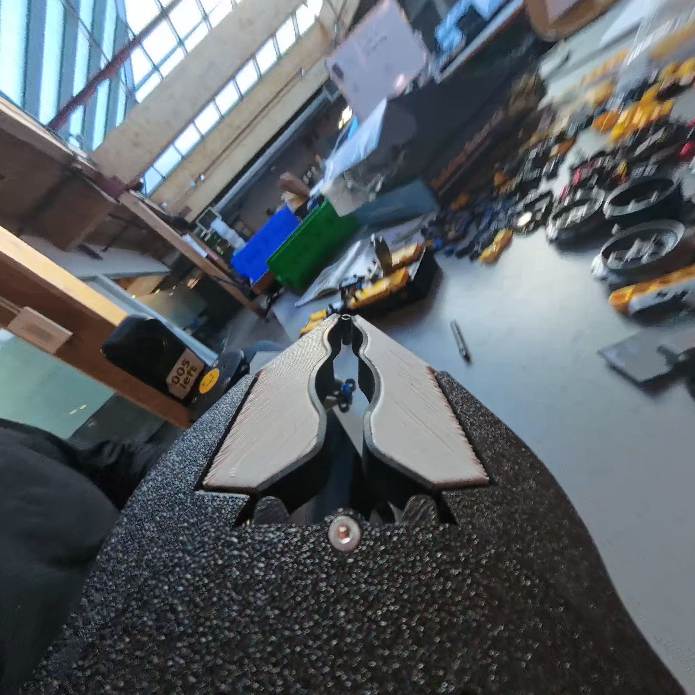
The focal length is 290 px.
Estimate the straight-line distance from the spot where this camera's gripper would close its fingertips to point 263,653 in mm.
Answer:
127

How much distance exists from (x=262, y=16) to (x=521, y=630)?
275.51 inches

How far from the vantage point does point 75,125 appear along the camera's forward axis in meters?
4.554

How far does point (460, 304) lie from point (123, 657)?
25.0 cm

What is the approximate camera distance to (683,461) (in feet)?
0.320

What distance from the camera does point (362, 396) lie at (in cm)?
25.3

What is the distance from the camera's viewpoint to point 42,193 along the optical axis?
4064 millimetres

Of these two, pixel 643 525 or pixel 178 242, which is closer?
pixel 643 525

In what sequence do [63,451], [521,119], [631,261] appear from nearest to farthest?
[631,261] → [63,451] → [521,119]

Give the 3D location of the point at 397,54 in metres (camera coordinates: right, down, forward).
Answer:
(0.476, -2.759, 2.749)

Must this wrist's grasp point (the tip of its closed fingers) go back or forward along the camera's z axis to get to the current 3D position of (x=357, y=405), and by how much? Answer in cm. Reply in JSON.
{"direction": "forward", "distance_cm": 9.9}

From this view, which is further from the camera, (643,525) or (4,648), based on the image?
(4,648)

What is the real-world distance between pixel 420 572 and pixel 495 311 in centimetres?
19.7

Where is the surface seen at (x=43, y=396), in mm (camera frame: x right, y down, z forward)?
(-3048, 491, 2921)

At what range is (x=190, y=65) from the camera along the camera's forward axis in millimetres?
4451

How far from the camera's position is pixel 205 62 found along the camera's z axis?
4491mm

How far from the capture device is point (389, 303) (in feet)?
1.024

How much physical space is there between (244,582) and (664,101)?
15.67 inches

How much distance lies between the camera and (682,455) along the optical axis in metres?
0.099

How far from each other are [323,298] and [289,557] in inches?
20.77

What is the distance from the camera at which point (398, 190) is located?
0.456m

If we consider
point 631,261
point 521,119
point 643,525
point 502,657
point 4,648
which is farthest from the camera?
point 521,119

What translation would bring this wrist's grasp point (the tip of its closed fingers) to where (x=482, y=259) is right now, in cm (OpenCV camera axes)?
(11.9, -6.3, 10.2)

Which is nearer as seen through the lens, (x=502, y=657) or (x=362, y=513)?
(x=502, y=657)

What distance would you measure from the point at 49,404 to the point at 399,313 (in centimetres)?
407.1

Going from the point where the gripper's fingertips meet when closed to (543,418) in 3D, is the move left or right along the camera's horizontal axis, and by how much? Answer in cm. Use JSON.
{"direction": "right", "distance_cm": 9.3}

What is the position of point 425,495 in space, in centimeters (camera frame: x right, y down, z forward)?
(1.7, 3.2, 6.3)
